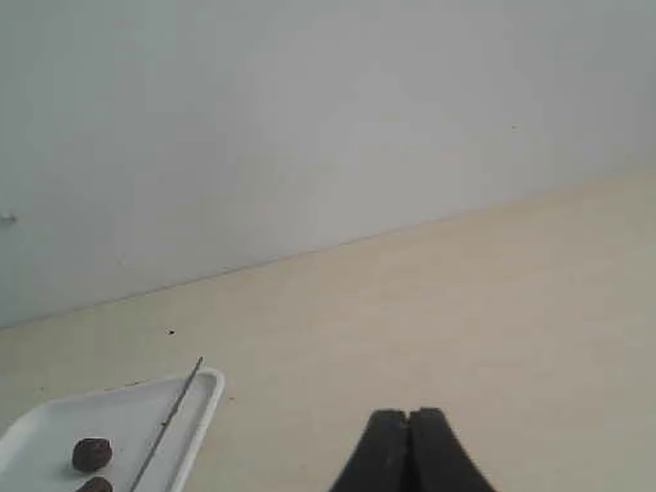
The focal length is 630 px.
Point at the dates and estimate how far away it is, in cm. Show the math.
Location: (92, 455)
Edge pixels: (71, 455), (111, 455)
Span in the image = 111 - 71 = 40 px
Actual span: about 2.7 cm
Distance from the camera = focal length * actual span / span in the image = 630 * 2.7 / 40 = 42.5 cm
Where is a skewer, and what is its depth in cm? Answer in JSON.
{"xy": [145, 465], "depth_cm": 44.4}
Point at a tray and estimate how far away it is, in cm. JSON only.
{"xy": [184, 448], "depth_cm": 45.0}
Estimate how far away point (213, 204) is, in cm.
66.1
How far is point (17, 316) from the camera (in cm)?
73.7
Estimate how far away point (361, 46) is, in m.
0.57
